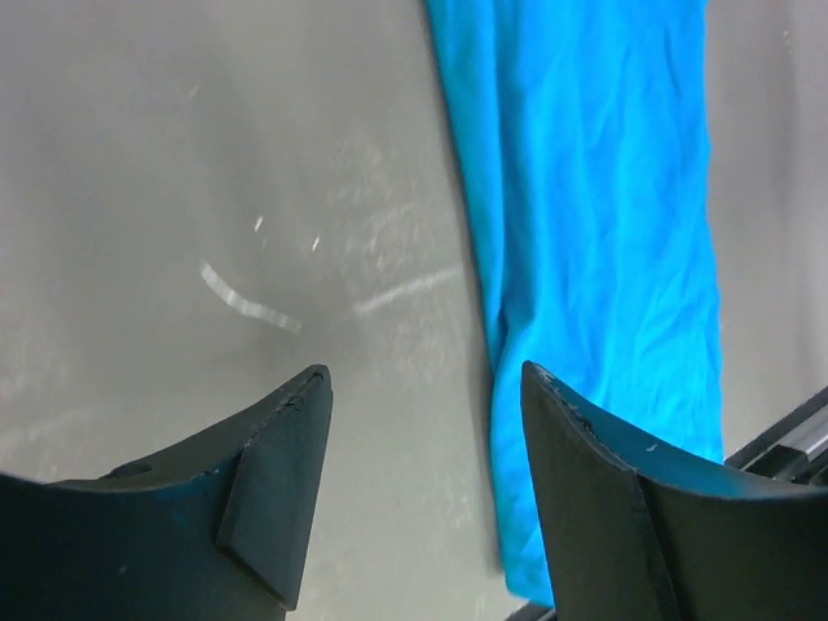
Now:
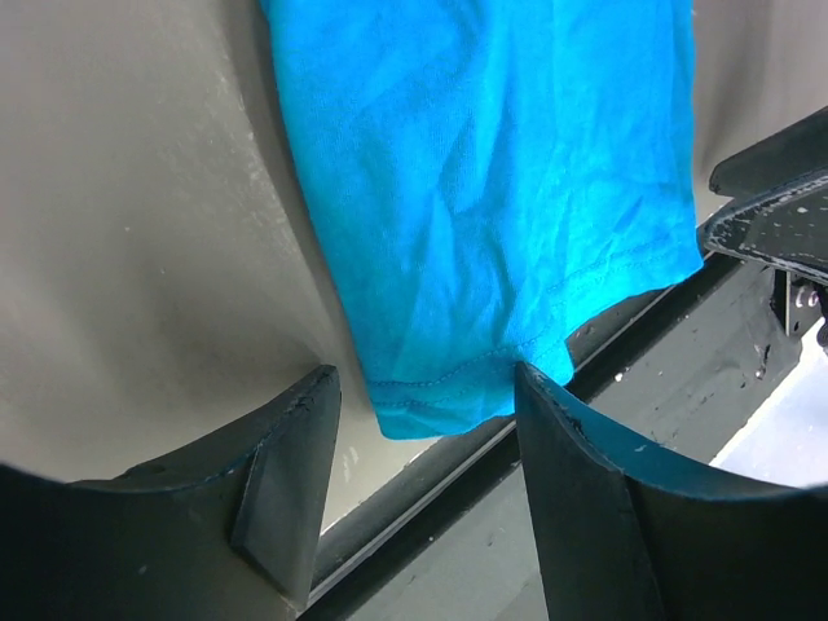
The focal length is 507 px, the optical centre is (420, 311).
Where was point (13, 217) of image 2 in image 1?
[363, 452]
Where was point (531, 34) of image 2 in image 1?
[620, 360]
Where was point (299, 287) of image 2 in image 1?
[474, 492]
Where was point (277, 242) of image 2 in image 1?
[469, 466]
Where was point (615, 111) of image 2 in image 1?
[667, 394]
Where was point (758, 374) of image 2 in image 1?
hidden
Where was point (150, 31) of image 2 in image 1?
[438, 367]
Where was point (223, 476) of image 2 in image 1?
on the gripper
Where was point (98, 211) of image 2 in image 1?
[396, 449]
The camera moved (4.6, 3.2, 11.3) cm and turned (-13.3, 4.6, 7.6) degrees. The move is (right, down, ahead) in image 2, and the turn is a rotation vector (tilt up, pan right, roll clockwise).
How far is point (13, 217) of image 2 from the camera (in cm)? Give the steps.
In image 1: (363, 452)
Lens distortion: small
Corrected for the turn = (363, 452) rotated by (13.3, -4.6, -7.6) degrees = (335, 341)
Shift in x = 335 - 13 = 322 px
Pixels from centre = 335 - 420 = -85 px
Depth = (focal length * move right - pixels from centre * move ahead) / shift = (507 * 4.6 - (-85) * 11.3) / 322 = (2332.2 - (-960.5)) / 322 = 3292.7 / 322 = 10.2 cm
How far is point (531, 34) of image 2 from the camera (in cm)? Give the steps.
In image 1: (620, 360)
Lens distortion: small
Corrected for the turn = (620, 360) rotated by (13.3, -4.6, -7.6) degrees = (573, 218)
Shift in y = 218 - 34 = 184 px
Pixels from centre = 218 - 311 = -93 px
Depth = (focal length * move down - pixels from centre * move ahead) / shift = (507 * 3.2 - (-93) * 11.3) / 184 = (1622.4 - (-1050.9)) / 184 = 2673.3 / 184 = 14.5 cm
